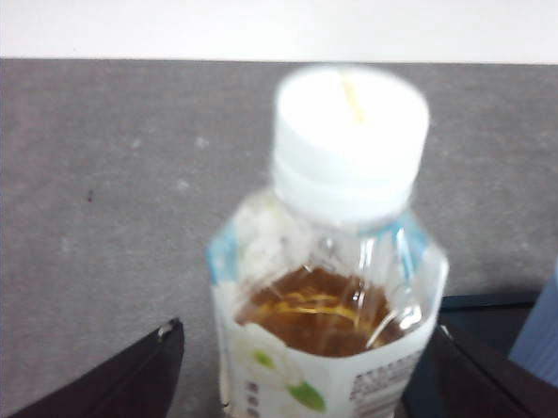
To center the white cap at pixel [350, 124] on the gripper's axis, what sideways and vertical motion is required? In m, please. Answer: Right 0.012 m, up 0.055 m
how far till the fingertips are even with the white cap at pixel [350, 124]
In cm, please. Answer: Approximately 2.2 cm
